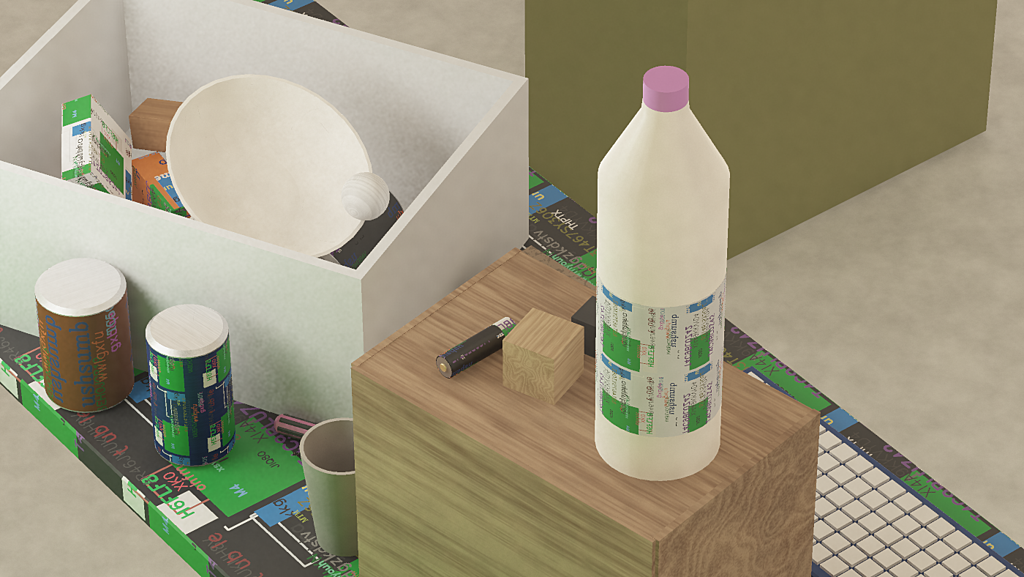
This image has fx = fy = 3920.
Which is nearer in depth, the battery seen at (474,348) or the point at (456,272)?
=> battery seen at (474,348)
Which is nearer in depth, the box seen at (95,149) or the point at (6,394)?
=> box seen at (95,149)
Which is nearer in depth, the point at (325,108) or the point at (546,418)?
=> point at (546,418)
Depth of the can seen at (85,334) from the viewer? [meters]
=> 3.16
